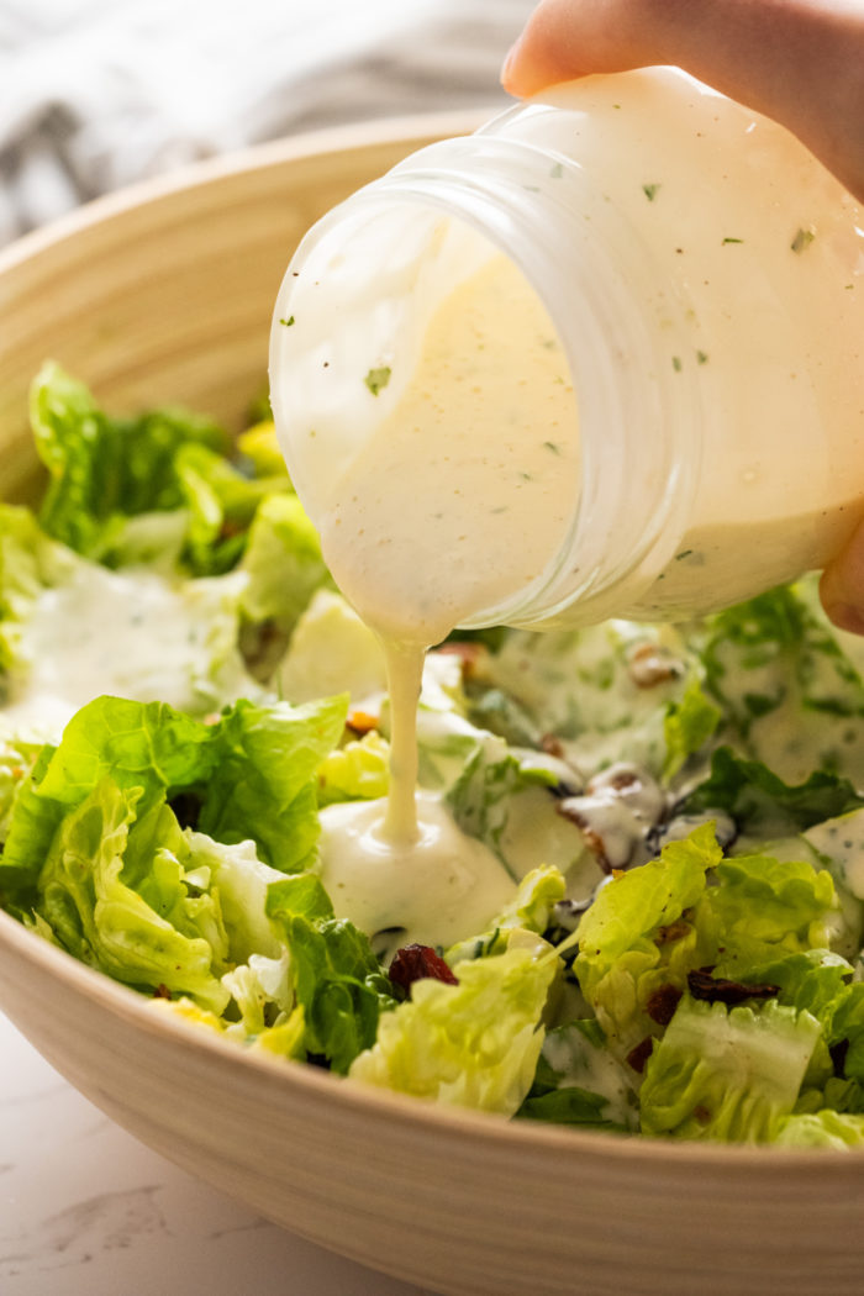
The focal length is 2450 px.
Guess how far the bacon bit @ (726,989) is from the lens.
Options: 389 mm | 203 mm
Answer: 389 mm
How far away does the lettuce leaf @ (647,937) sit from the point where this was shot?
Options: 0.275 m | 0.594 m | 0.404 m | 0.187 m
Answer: 0.404 m
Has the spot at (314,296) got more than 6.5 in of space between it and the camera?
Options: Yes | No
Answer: Yes
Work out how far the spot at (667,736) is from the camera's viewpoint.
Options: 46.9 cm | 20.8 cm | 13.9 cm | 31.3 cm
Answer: 46.9 cm
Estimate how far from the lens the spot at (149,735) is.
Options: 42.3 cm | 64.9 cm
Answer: 42.3 cm
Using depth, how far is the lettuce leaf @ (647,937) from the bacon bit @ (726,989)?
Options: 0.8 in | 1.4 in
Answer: 0.8 in
